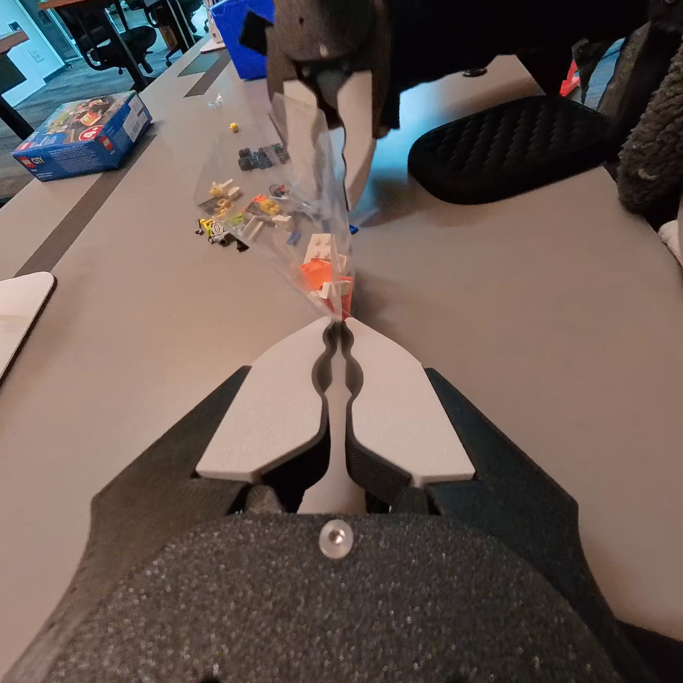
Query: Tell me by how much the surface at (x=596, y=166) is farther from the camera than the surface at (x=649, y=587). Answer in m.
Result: ~0.145 m
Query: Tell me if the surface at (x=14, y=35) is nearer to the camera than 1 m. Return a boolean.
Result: false
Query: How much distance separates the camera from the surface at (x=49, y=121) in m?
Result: ~0.453 m
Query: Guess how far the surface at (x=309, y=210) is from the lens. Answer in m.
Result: ~0.087 m
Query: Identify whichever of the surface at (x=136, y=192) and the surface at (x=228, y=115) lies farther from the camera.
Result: the surface at (x=228, y=115)
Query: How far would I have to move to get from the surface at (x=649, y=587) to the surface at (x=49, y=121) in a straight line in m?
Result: ~0.814 m
